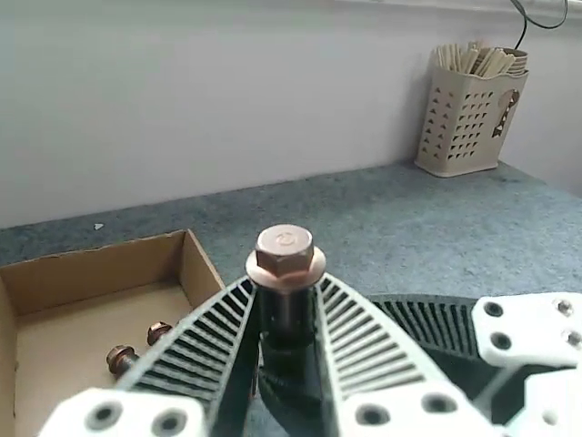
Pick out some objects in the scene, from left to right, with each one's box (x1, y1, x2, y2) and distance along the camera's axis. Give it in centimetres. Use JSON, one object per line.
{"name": "cardboard box", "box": [0, 230, 224, 437], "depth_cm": 33.5}
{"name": "beige plastic basket", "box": [415, 66, 528, 178], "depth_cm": 60.4}

